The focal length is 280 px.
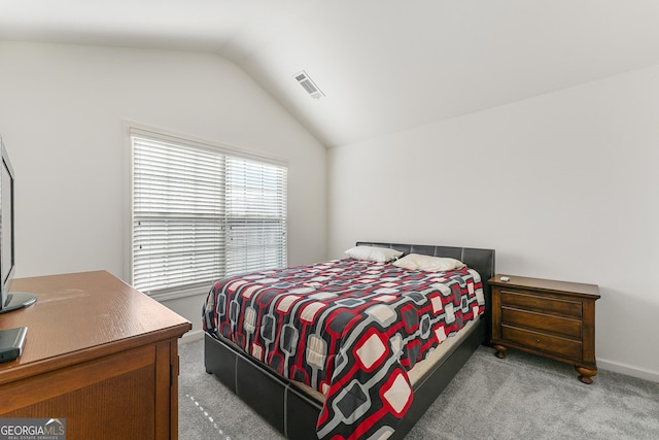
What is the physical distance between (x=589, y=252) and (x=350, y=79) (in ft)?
9.46

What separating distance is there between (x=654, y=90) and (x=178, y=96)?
4.21 metres

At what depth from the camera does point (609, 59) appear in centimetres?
232

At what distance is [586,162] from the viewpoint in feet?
8.30

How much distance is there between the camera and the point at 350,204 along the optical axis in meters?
4.35

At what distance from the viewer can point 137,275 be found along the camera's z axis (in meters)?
2.61

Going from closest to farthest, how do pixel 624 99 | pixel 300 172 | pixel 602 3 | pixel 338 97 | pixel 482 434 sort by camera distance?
pixel 482 434
pixel 602 3
pixel 624 99
pixel 338 97
pixel 300 172

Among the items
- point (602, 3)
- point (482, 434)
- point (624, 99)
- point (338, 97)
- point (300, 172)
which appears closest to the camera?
point (482, 434)

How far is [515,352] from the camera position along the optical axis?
8.79 ft

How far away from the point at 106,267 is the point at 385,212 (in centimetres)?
314

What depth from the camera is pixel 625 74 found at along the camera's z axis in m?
2.38

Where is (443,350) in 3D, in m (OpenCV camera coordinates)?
(0.82, 0.94, 2.01)

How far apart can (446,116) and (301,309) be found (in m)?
2.90

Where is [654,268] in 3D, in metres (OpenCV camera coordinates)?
(2.60, 0.39, 2.25)

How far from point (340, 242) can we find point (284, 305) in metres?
2.82

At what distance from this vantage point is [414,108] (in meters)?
3.34

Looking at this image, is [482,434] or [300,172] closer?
[482,434]

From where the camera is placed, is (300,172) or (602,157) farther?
(300,172)

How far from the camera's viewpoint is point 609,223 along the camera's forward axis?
95.3 inches

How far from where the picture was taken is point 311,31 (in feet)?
8.99

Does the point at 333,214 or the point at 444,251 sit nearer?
the point at 444,251

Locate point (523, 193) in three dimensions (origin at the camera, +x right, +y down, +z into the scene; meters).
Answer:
(1.97, -0.27, 2.84)

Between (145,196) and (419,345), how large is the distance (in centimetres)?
267
